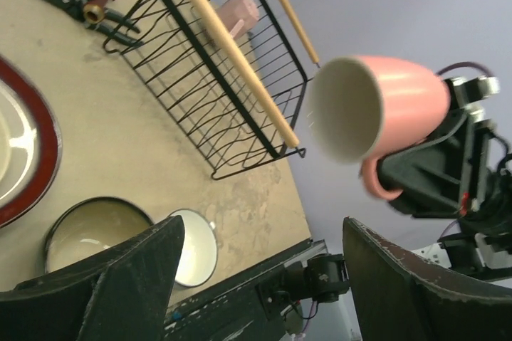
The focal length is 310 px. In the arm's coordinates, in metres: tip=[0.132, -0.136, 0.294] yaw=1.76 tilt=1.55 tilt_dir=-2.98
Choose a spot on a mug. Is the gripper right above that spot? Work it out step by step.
Mug: pixel (369, 107)
Spot straight below the gripper: (0, 314)
Gap right in the picture ~ 0.059 m
Gap up in the picture ~ 0.112 m
Picture right, in the arm's axes = (cos(yaw), sin(yaw)) = (cos(1.76), sin(1.76)) = (-0.188, 0.982)
Picture up, in the arm's axes = (-sin(yaw), cos(yaw)) = (-0.982, -0.188)
Move = gap right * picture right + gap up * picture up = 0.059 * (-0.188, 0.982) + 0.112 * (-0.982, -0.188) = (-0.121, 0.037) m
New position = tip + move = (0.132, -0.136) + (-0.121, 0.037) = (0.011, -0.099) m
Length of the move = sqrt((-0.121)**2 + 0.037**2) = 0.127 m
Lined up (within 0.02 m)? 0.127 >= 0.02, so no
